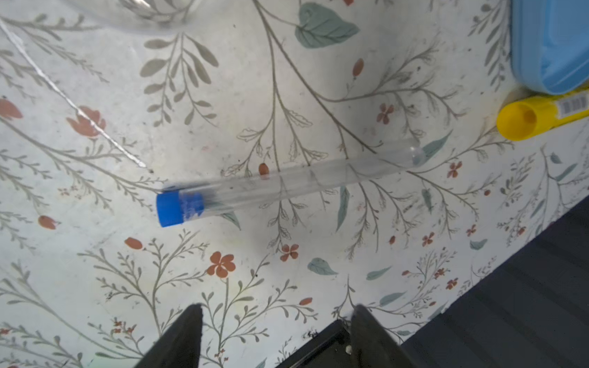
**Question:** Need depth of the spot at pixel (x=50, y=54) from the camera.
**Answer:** 3.1 in

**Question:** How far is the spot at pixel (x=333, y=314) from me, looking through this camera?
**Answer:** 8.4 in

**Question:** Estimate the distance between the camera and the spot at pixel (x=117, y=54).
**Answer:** 3.4 in

